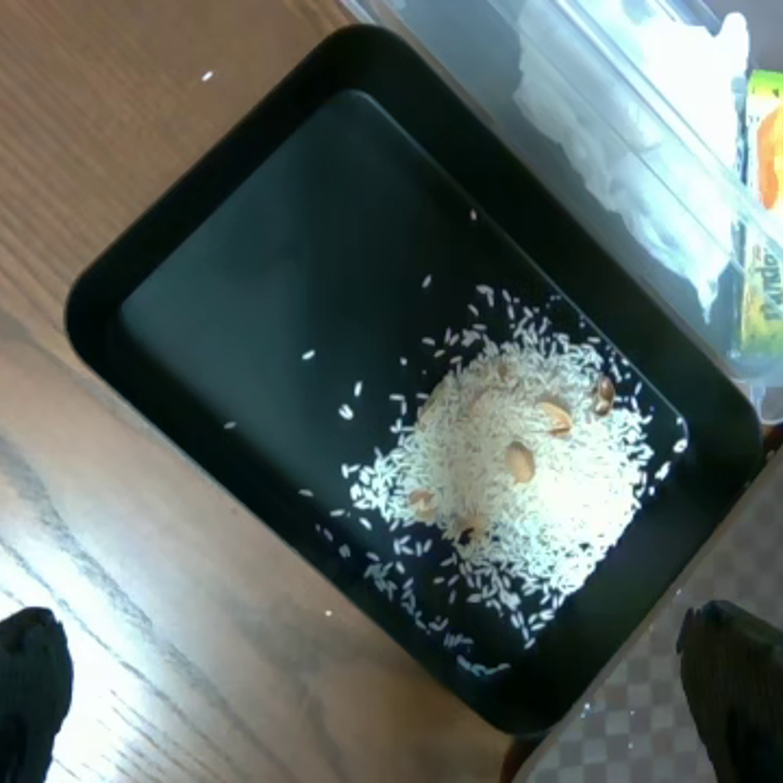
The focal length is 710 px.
The black tray less wide than 450 mm? -> Yep
Camera distance of the black tray (millimeters)? -> 332
Longest visible extent of the black tray (millimeters)? -> 283
Camera-to-white tissue range (millimeters)? -> 309
